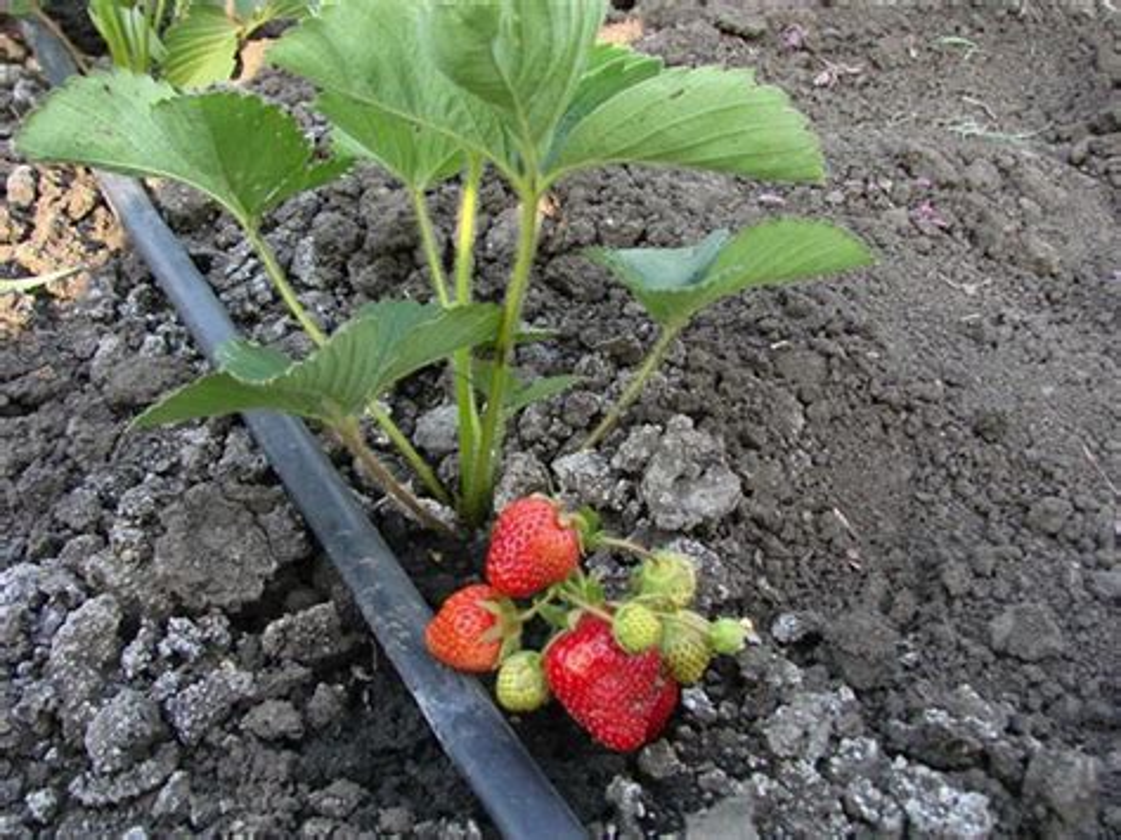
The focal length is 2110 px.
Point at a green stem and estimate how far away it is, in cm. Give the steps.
Location: (464, 299)
Edge pixels: (464, 490), (471, 154)
Span in pixels = √((471 - 464)² + (490 - 154)²) = 336 px
Real span ≈ 8.6 cm
Depth = focal length × real span / span in pixels = 2110 × 8.6 / 336 = 54.0 cm
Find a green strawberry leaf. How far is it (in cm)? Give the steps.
Location: (329, 367)
Edge pixels: (135, 424), (495, 315)
Span in pixels = √((495 - 135)² + (424 - 315)²) = 376 px
Real span ≈ 8.4 cm
Depth = focal length × real span / span in pixels = 2110 × 8.4 / 376 = 47.1 cm
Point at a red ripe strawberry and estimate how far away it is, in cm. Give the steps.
Location: (608, 687)
Edge pixels: (556, 640), (658, 732)
Span in pixels = √((658 - 556)² + (732 - 640)²) = 137 px
Real span ≈ 3.2 cm
Depth = focal length × real span / span in pixels = 2110 × 3.2 / 137 = 49.3 cm
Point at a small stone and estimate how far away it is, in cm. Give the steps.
Location: (689, 479)
Edge pixels: (679, 415), (694, 528)
Span in pixels = √((694 - 679)² + (528 - 415)²) = 114 px
Real span ≈ 3.0 cm
Depth = focal length × real span / span in pixels = 2110 × 3.0 / 114 = 55.5 cm
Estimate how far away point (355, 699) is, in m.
0.531
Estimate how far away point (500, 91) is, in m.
0.450
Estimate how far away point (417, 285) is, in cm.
63.9
